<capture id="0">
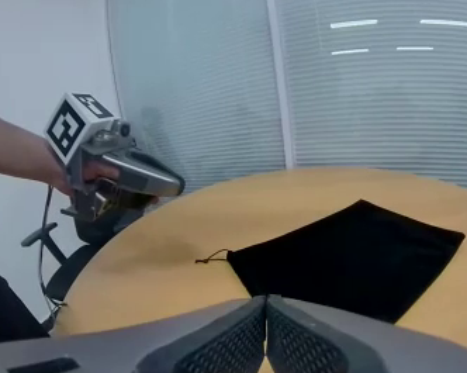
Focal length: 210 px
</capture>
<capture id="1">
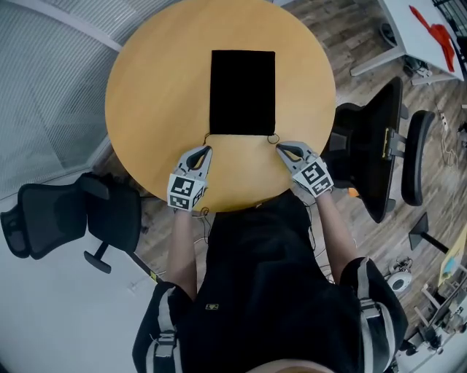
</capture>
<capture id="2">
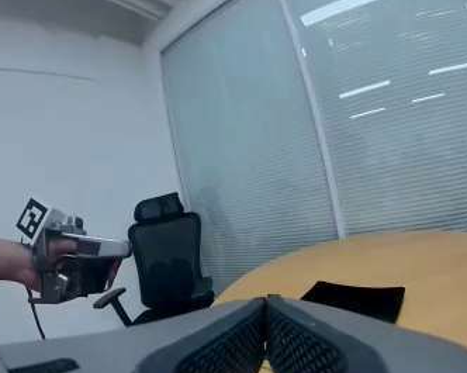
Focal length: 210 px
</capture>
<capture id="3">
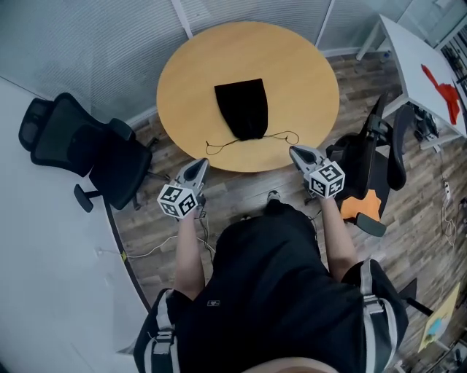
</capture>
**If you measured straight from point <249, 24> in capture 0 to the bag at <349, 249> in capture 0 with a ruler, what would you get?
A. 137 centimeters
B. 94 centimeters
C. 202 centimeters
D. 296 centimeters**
B. 94 centimeters

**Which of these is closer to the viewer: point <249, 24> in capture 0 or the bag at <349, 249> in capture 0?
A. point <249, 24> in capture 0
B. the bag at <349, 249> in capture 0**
B. the bag at <349, 249> in capture 0

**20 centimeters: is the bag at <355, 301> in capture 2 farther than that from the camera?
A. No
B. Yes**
B. Yes

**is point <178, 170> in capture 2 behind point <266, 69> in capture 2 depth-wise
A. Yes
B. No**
A. Yes

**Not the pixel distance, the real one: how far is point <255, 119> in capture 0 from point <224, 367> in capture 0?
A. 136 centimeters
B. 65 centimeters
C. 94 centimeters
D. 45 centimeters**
C. 94 centimeters

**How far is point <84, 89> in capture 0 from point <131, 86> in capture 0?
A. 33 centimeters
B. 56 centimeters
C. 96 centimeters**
A. 33 centimeters

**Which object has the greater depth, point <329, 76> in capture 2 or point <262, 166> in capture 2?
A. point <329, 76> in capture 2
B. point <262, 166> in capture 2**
B. point <262, 166> in capture 2

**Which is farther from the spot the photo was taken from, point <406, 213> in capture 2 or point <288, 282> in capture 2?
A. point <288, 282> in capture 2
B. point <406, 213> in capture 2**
B. point <406, 213> in capture 2

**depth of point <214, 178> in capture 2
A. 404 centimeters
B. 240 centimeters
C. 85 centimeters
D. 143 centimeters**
D. 143 centimeters

